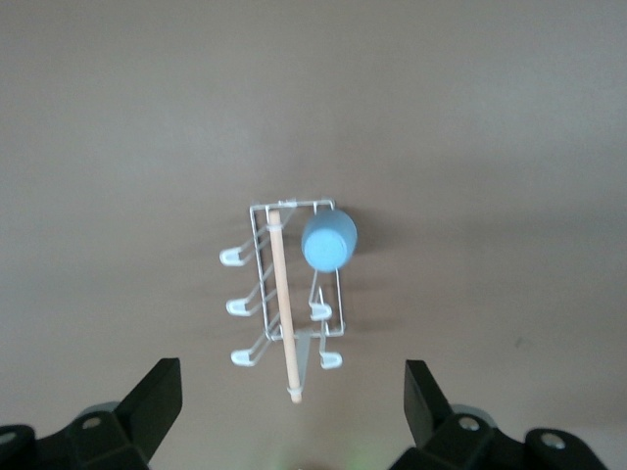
the surface at [109, 40] distance from viewpoint: 22 inches
closer: the light-blue cup at [330, 240] or the surface at [120, 361]: The light-blue cup at [330, 240]
farther one between the surface at [191, 372] and the surface at [441, 122]: The surface at [191, 372]
the surface at [72, 201] distance from viewpoint: 25 inches
est. distance the light-blue cup at [330, 240] to the surface at [109, 40]: 18 inches
the surface at [468, 110] depth value: 22 inches
the surface at [210, 74] range from camera: 23 inches
